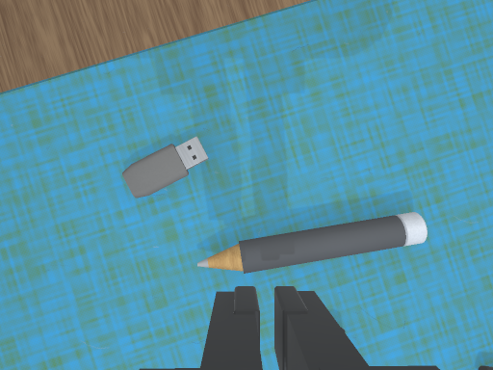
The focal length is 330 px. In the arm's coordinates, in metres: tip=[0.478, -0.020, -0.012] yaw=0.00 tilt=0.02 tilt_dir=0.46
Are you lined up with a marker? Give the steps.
Marker: pixel (321, 244)
Where the gripper would land: (256, 284)
Error right in the image ~ 0.028 m
Error up in the image ~ 0.023 m
Image right, in the arm's axes = (cos(yaw), sin(yaw)) = (cos(0.00), sin(0.00)) = (1.000, 0.000)
Image up, in the arm's axes = (-sin(yaw), cos(yaw)) = (0.000, 1.000)
Move = error right * image right + error up * image up = 0.028 * (1.000, 0.000) + 0.023 * (0.000, 1.000) = (0.028, 0.023) m
Goal = tip + move = (0.478, -0.020) + (0.028, 0.023) = (0.506, 0.003) m
Length of the move = sqrt(0.028**2 + 0.023**2) = 0.036 m
Lined up (within 0.02 m)? 0.036 >= 0.02, so no
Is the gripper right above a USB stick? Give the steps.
USB stick: pixel (164, 167)
Where the gripper would land: (256, 284)
Error right in the image ~ -0.045 m
Error up in the image ~ 0.059 m
Image right, in the arm's axes = (cos(yaw), sin(yaw)) = (cos(0.00), sin(0.00)) = (1.000, 0.000)
Image up, in the arm's axes = (-sin(yaw), cos(yaw)) = (0.000, 1.000)
Move = error right * image right + error up * image up = -0.045 * (1.000, 0.000) + 0.059 * (0.000, 1.000) = (-0.045, 0.059) m
Goal = tip + move = (0.478, -0.020) + (-0.045, 0.059) = (0.433, 0.039) m
Length of the move = sqrt((-0.045)**2 + 0.059**2) = 0.074 m
Lined up (within 0.02 m)? 0.074 >= 0.02, so no
